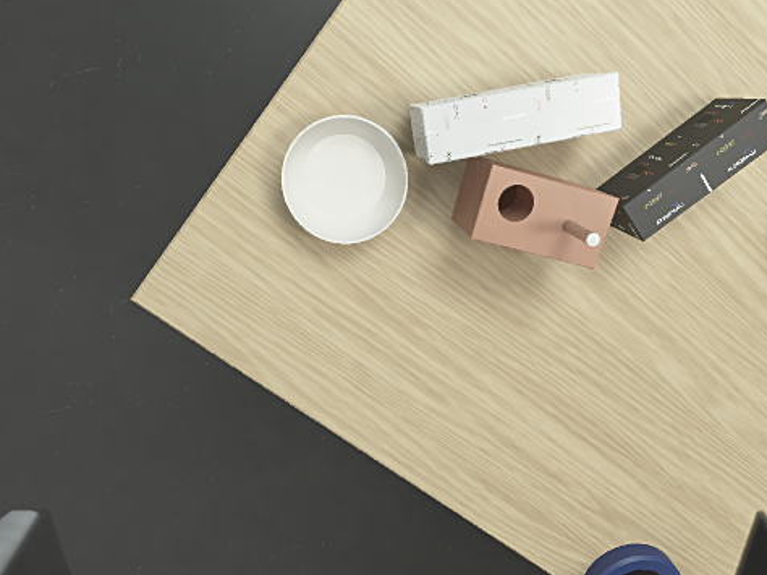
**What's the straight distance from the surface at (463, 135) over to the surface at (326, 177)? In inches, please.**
4.3

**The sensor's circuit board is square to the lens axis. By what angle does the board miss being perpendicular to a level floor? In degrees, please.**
74

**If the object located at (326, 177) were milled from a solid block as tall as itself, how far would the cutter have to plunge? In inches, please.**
0.9

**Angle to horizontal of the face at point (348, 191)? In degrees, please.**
0

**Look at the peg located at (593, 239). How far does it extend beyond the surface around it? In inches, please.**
1.8

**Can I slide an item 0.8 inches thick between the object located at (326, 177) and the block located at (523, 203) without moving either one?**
yes

